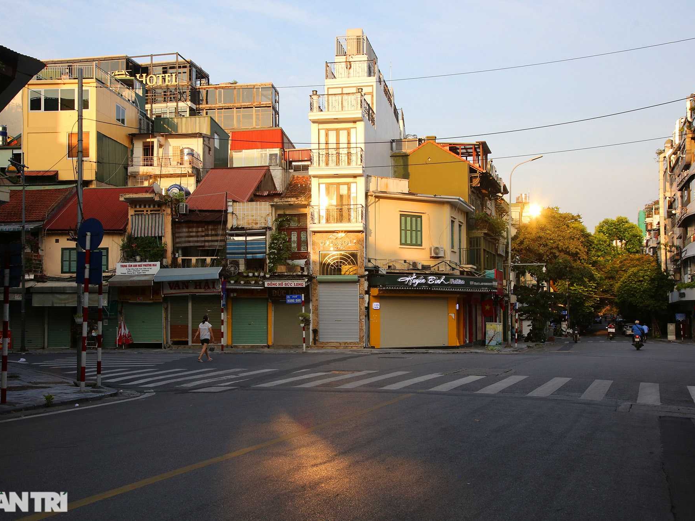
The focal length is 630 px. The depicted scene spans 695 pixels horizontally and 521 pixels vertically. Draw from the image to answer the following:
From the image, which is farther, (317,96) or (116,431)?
(317,96)

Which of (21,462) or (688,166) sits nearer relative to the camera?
(21,462)

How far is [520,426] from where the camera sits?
9.58 metres

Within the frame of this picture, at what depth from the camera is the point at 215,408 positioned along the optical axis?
1141 centimetres

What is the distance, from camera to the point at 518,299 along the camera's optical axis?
50.1m

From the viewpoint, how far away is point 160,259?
3536cm

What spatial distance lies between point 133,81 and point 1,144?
1189 centimetres

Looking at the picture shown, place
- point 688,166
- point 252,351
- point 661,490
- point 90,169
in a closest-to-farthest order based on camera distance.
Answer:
point 661,490 < point 252,351 < point 90,169 < point 688,166

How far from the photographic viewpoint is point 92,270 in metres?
14.4

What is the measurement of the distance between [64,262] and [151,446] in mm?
31385

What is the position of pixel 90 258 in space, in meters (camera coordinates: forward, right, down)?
(14.46, -5.91, -0.04)

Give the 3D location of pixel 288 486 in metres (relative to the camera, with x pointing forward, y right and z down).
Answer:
(6.11, -0.57, 2.18)

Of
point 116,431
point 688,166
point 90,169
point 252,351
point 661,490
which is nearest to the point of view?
point 661,490

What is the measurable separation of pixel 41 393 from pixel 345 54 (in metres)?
32.2

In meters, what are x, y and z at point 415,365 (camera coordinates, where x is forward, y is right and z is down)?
(21.14, 2.27, 3.50)

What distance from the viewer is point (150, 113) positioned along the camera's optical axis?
53810mm

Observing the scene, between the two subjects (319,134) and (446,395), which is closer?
(446,395)

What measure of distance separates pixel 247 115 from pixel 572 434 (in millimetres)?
58212

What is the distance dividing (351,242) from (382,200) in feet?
10.1

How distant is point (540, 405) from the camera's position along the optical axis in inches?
469

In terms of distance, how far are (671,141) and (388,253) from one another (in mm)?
56386

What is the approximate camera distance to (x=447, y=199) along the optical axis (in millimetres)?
37270

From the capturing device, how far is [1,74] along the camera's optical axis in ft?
43.0
